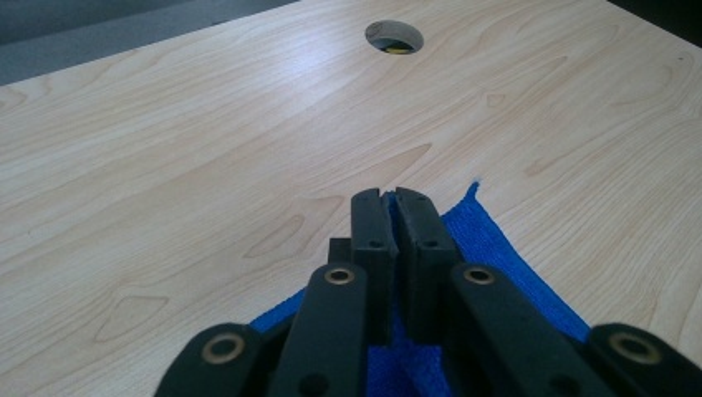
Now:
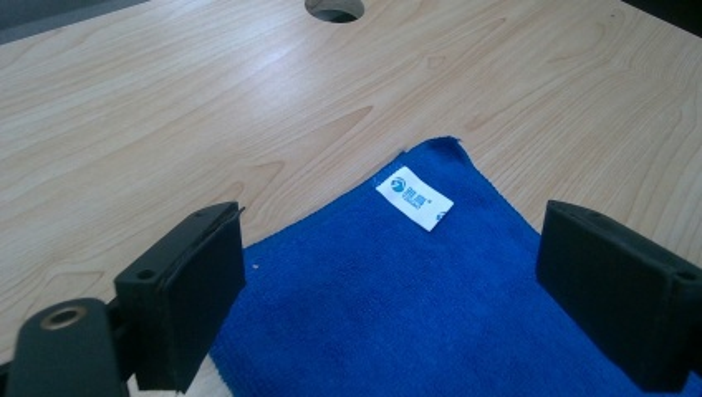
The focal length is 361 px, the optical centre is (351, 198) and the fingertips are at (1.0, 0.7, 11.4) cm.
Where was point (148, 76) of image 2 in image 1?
[215, 100]
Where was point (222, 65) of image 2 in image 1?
[285, 92]
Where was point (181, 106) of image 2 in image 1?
[245, 132]
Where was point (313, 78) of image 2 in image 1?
[373, 111]
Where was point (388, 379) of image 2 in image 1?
out of view
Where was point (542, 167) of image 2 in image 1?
[606, 220]
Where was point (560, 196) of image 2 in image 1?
[625, 253]
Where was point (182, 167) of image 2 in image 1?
[245, 196]
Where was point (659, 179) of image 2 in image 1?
out of view
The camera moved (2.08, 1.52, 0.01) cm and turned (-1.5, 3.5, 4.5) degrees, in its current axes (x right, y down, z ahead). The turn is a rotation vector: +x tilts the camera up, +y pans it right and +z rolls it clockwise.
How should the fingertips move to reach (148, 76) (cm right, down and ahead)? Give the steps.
Same point in image 1: (215, 100)
Lens distortion: small
Without the rotation = (215, 100) rotated by (1.5, -3.5, -4.5) degrees = (180, 99)
Disparity in x = 180 - 148 = 32 px
Pixels from centre = 180 - 351 = -171 px
Depth = (focal length * move right - pixels from centre * move ahead) / disparity = (361 * 2.08 - (-171) * 0.01) / 32 = (750.88 - (-1.71)) / 32 = 752.59 / 32 = 23.5 cm
Right of the camera ~ -13.4 cm
Down from the camera ~ -8.0 cm
Offset = (right, down, depth) - fingertips = (-13.4, -8.0, 23.5) - (1.0, 0.7, 11.4) = (-14.4, -8.7, 12.1) cm
Would the fingertips close on that exact spot? no
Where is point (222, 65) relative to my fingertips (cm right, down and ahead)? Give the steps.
Same point in image 1: (285, 92)
Lens distortion: small
Without the rotation = (285, 92) rotated by (1.5, -3.5, -4.5) degrees = (253, 87)
Disparity in x = 253 - 222 = 31 px
Pixels from centre = 253 - 351 = -98 px
Depth = (focal length * move right - pixels from centre * move ahead) / disparity = (361 * 2.08 - (-98) * 0.01) / 31 = (750.88 - (-0.98)) / 31 = 751.86 / 31 = 24.3 cm
Right of the camera ~ -8.8 cm
Down from the camera ~ -9.1 cm
Offset = (right, down, depth) - fingertips = (-8.8, -9.1, 24.3) - (1.0, 0.7, 11.4) = (-9.8, -9.8, 12.9) cm
Would the fingertips close on that exact spot? no
